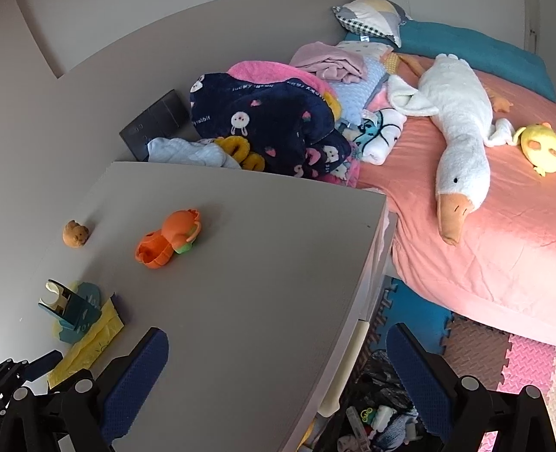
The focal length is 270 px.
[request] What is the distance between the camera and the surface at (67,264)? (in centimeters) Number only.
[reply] 28.8
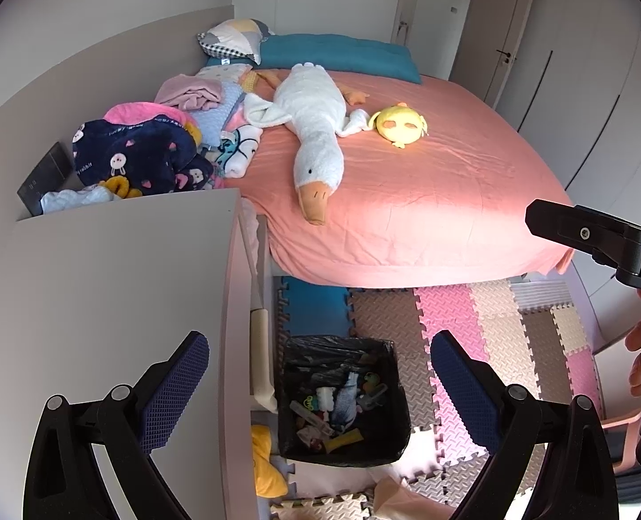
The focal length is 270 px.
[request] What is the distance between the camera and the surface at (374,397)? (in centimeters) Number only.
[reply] 80.2
